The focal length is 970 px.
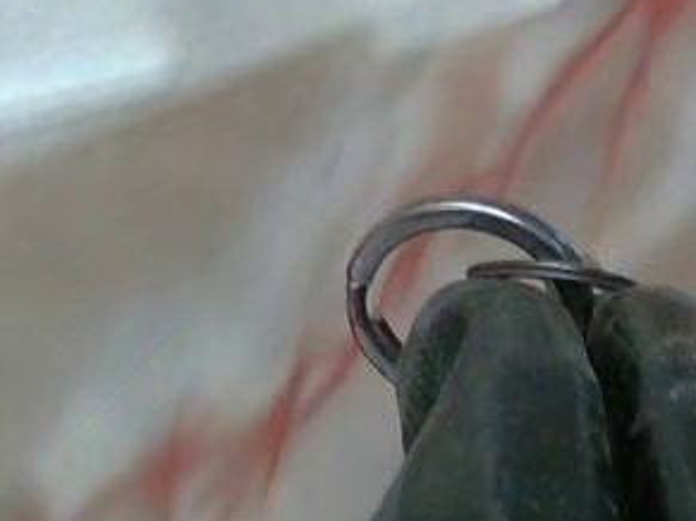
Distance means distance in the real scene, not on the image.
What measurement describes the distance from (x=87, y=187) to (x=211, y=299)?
0.092ft

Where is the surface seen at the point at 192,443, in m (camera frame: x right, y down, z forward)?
(-0.027, 0.033, 0.177)

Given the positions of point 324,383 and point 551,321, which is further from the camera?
point 324,383

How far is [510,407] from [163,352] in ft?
0.373

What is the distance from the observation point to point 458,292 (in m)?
0.092

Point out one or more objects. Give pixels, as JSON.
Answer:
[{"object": "thin metal ring", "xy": [441, 249]}]

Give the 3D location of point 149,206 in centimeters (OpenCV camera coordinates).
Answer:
(-3.2, -0.9, 16.2)

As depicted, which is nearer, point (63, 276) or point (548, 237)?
point (548, 237)

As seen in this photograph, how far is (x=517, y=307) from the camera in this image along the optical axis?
0.081 metres

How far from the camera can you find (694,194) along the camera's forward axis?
7.65 inches

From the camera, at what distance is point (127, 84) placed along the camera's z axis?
155 mm

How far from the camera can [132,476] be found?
0.575 ft

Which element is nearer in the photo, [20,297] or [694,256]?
[20,297]

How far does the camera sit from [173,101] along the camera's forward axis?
15.8 cm

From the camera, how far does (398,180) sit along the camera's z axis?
174 millimetres

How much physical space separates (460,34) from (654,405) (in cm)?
11.3

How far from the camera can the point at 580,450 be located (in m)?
0.062
